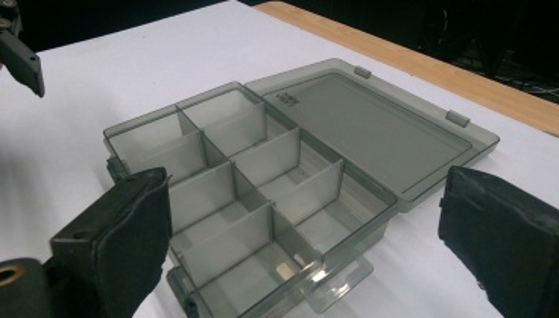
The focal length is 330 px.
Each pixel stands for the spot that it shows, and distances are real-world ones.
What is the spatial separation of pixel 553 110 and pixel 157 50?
507 mm

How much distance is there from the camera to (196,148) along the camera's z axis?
0.891 ft

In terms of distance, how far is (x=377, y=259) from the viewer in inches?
8.76

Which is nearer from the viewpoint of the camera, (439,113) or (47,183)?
(47,183)

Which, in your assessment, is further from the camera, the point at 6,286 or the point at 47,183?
the point at 47,183

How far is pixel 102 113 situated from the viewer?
14.18 inches

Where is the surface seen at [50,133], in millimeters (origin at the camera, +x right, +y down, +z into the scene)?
(-235, -27, 335)

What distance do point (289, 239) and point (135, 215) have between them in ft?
0.482

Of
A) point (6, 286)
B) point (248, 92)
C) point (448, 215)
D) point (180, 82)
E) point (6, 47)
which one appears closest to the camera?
point (6, 286)

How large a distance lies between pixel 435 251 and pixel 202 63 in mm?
357

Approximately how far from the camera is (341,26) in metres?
0.567

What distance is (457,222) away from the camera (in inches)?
3.48

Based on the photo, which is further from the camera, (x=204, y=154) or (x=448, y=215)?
(x=204, y=154)

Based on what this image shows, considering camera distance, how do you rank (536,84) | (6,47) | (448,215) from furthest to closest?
(536,84) > (6,47) > (448,215)

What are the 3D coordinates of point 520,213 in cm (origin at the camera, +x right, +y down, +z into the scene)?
(5.0, 1.1, 6.9)

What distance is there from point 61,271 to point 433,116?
348mm

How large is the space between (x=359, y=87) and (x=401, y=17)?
1.138 meters

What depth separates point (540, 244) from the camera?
64mm

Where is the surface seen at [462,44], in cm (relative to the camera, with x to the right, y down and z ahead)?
(95.0, -59.1, 171.7)

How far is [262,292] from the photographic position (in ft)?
0.676

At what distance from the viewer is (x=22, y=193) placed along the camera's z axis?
27.4 cm

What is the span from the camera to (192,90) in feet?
1.281

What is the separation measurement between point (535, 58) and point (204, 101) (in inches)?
74.90
